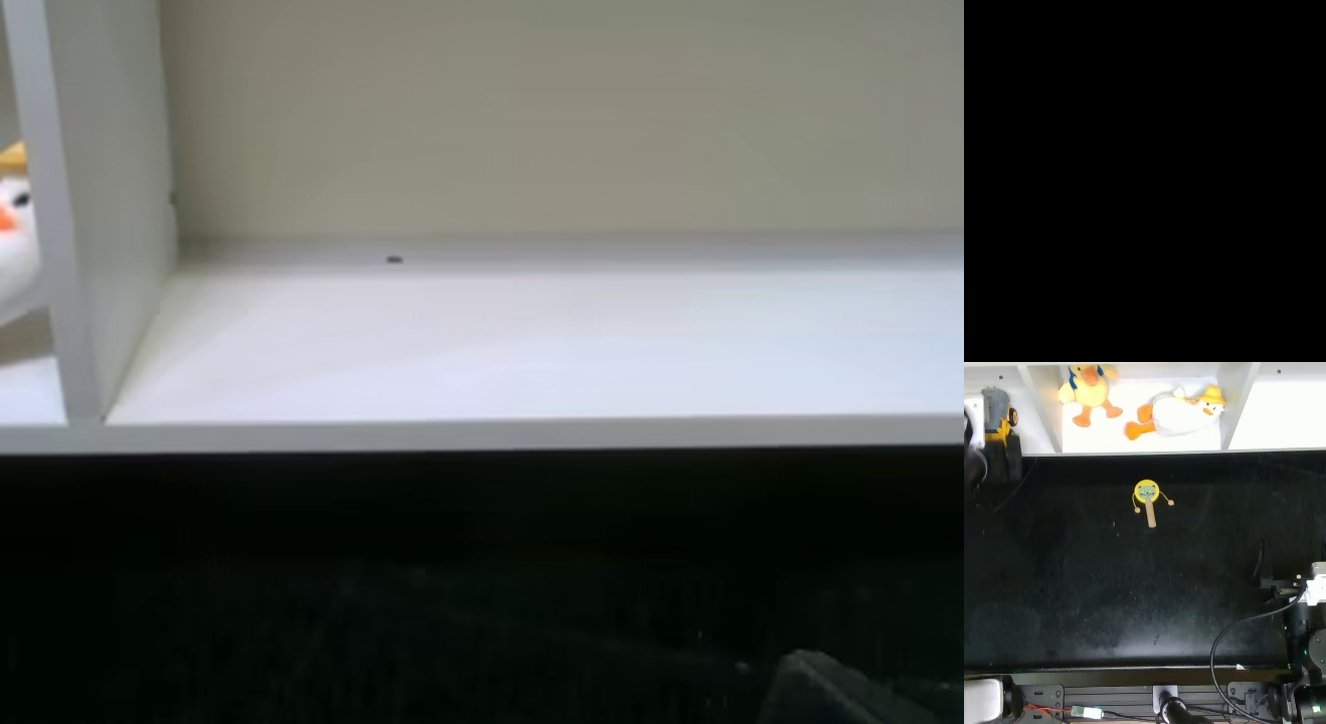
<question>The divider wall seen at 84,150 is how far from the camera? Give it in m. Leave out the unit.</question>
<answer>0.298</answer>
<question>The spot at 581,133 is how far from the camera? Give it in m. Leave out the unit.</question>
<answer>0.468</answer>
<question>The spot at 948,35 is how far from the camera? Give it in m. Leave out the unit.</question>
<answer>0.478</answer>
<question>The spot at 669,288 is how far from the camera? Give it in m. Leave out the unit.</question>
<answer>0.445</answer>
